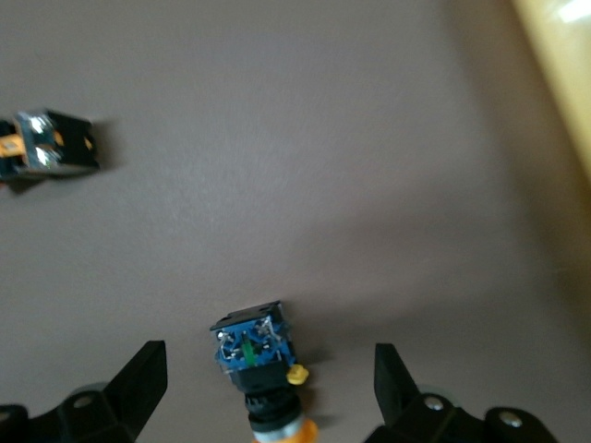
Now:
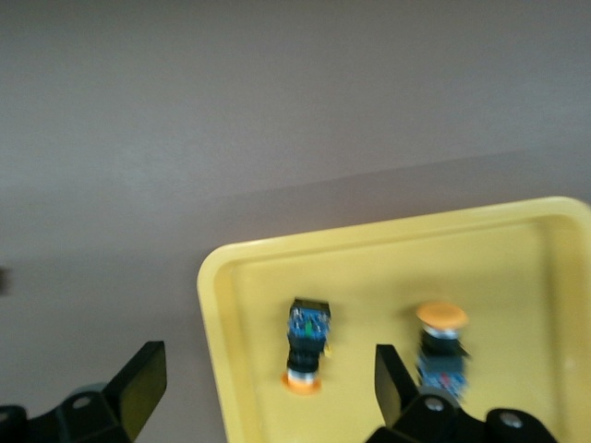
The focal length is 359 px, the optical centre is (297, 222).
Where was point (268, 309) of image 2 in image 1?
out of view
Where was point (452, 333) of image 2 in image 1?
out of view
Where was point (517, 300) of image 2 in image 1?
out of view
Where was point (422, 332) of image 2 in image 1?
out of view
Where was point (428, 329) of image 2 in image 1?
out of view
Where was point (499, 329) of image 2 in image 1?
out of view
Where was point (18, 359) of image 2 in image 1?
[159, 272]
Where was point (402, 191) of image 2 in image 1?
out of view
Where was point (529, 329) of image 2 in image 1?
out of view
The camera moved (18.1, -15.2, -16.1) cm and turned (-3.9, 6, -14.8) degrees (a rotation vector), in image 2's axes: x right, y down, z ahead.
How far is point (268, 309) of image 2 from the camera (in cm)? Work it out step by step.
Match in image 1: out of view, so can't triangulate
Estimated depth ≈ 33.8 cm
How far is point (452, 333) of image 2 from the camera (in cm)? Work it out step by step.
Match in image 1: out of view, so can't triangulate
Estimated depth ≈ 29.5 cm
